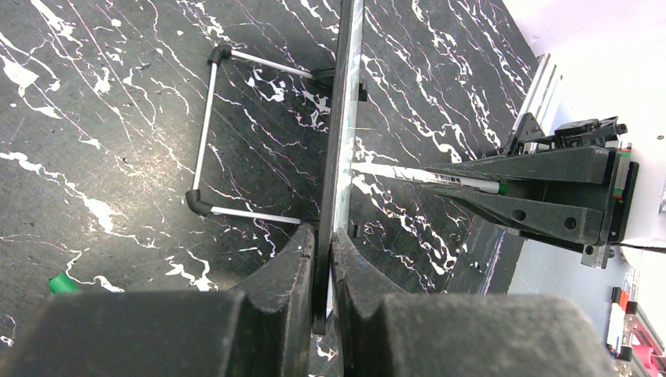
Q: Checking: how far is pixel (46,254) from my camera right now, in inches? Round it.
A: 9 in.
Q: What's the depth to pixel (370,153), in inches? Round it.
A: 16 in.
Q: Calculate the distance from pixel (487,86) to pixel (377,133). (Unit: inches) Round it.
A: 11 in.
Q: Which one's further back, pixel (238,77) or pixel (132,135)?
A: Pixel (238,77).
